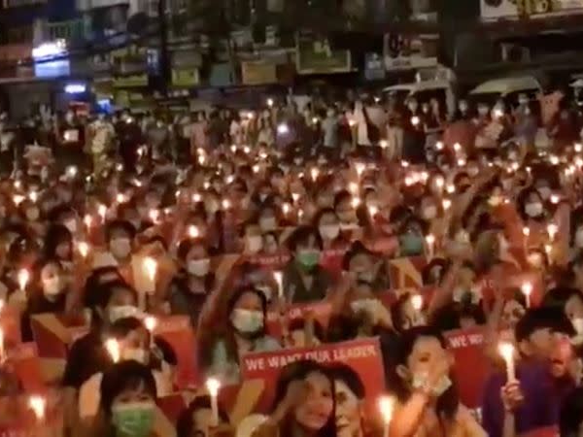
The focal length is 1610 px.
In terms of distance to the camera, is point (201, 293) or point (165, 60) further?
point (165, 60)

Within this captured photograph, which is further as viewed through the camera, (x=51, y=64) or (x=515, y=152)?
(x=51, y=64)

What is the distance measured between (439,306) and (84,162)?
15705mm

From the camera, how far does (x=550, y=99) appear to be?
21162mm

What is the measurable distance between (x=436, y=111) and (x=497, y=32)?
2.32 metres

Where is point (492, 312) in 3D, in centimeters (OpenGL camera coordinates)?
(109, -51, -875)

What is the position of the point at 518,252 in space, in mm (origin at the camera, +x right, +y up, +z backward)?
(1536, -227, -10902)

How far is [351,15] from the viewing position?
3034 cm

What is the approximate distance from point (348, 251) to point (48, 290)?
6.36 feet

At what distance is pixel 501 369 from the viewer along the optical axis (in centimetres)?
709

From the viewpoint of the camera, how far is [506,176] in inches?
573

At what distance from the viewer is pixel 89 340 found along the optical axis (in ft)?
24.1

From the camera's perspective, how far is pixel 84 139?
2504cm

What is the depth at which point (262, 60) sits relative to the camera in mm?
34596

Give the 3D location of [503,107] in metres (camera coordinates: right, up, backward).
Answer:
(3.07, 1.61, -23.29)

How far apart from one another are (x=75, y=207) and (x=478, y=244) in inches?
197

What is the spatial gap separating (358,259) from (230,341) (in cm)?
169

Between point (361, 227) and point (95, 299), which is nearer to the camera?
point (95, 299)

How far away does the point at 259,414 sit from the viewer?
682 cm

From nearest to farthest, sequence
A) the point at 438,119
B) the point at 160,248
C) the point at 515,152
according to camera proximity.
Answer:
the point at 160,248, the point at 515,152, the point at 438,119

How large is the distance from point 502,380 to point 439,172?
9083mm

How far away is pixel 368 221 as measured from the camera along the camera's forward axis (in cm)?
1266

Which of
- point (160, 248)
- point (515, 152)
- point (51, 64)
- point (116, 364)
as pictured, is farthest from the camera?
point (51, 64)
